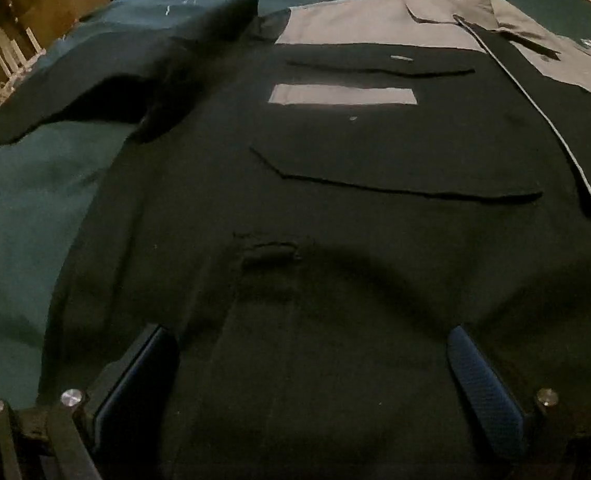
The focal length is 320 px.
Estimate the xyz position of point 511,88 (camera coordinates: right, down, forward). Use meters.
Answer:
(0.146, -0.104, 0.164)

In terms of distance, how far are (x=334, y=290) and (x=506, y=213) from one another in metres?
0.08

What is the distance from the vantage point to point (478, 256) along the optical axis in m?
0.10

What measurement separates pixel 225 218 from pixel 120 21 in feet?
1.52

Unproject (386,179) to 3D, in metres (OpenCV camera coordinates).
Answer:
(0.038, -0.025, 0.127)

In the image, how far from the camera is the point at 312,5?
28.7cm

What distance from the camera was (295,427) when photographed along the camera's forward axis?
0.08 meters

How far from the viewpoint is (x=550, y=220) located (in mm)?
106

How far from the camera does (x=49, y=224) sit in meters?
0.14

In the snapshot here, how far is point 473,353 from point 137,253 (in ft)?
0.42

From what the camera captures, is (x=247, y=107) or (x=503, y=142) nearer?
(x=503, y=142)

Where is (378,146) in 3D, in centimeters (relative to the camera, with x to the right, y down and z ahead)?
(3.8, -4.3, 13.9)

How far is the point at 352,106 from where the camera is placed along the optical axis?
159mm

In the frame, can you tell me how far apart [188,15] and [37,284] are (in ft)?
1.17

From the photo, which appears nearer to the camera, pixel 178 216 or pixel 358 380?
pixel 358 380

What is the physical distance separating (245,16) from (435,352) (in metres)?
0.30

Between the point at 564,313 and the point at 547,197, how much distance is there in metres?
0.06

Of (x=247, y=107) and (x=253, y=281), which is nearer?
(x=253, y=281)

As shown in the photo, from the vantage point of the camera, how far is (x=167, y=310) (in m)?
0.11

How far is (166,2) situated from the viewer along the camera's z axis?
37.0 centimetres

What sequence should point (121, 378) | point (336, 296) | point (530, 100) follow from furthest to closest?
point (530, 100) → point (336, 296) → point (121, 378)

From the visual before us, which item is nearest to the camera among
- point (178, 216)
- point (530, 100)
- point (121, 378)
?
point (121, 378)

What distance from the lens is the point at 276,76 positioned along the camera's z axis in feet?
0.62
